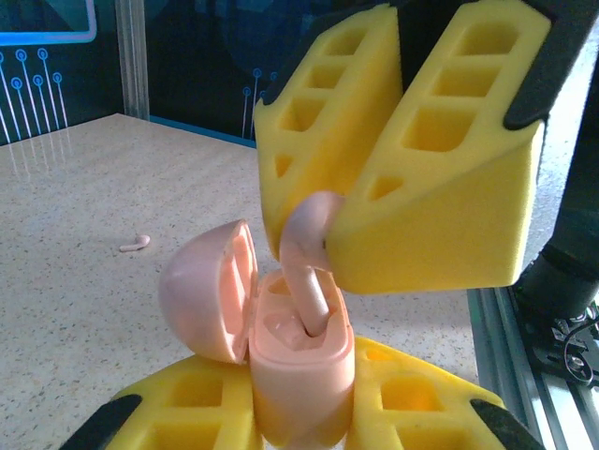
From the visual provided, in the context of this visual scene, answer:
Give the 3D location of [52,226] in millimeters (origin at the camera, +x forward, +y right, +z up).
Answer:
(411, -281, -2)

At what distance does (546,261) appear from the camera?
376 mm

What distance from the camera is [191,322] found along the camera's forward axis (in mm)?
61

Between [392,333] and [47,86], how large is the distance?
2.193 feet

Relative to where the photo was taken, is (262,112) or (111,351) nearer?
(262,112)

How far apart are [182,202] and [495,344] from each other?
0.414 meters

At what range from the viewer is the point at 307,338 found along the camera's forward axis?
73mm

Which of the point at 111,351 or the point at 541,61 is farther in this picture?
the point at 111,351

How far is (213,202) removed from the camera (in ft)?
1.678

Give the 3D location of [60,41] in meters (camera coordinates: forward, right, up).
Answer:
(0.611, -0.405, 0.309)

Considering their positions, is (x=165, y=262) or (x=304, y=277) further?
(x=165, y=262)

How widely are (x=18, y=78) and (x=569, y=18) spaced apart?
2.371 feet

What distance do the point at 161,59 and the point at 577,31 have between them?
827 mm

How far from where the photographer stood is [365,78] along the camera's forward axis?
0.269 feet

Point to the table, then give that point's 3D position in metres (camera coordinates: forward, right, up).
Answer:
(76, 187), at (0.490, -0.302, 0.049)

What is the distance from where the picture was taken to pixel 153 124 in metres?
0.750

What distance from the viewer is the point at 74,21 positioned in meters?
0.625

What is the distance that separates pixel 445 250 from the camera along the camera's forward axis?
0.064 m

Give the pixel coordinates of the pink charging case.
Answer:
(299, 367)
